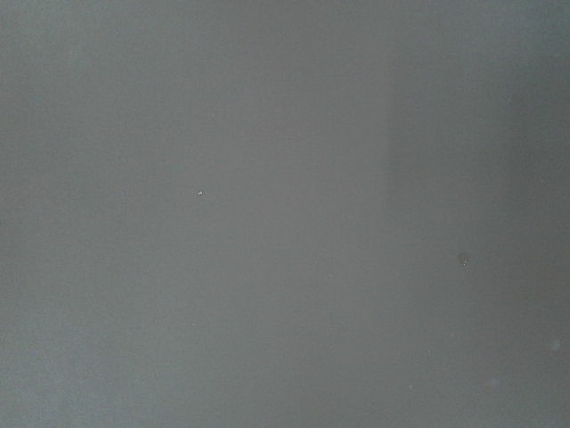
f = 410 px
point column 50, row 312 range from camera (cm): 34
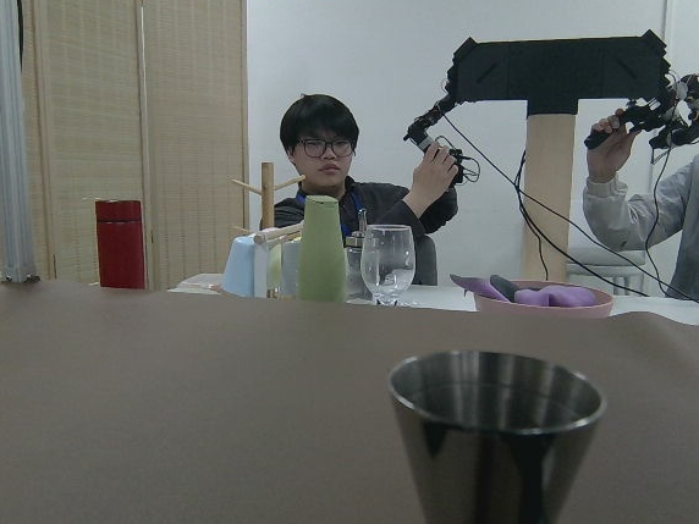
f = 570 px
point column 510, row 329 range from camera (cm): 61
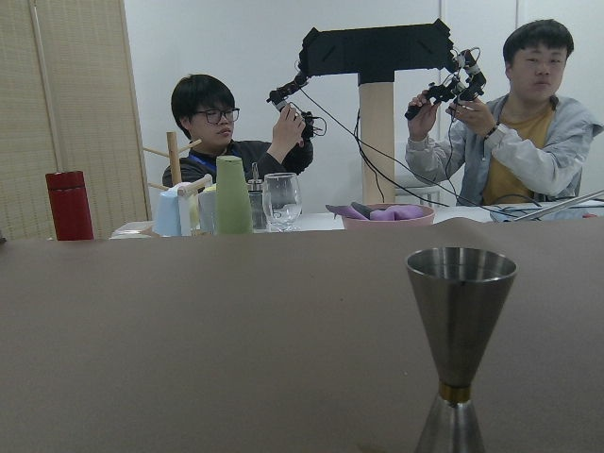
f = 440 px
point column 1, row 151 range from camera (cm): 156
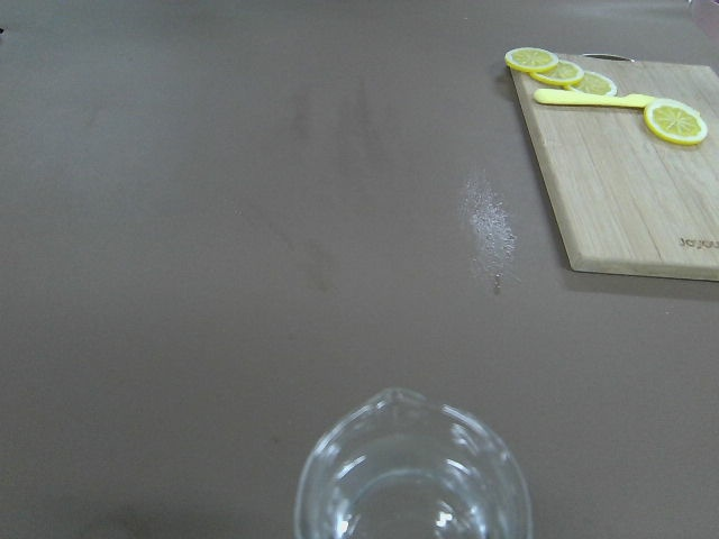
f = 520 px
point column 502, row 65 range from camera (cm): 61
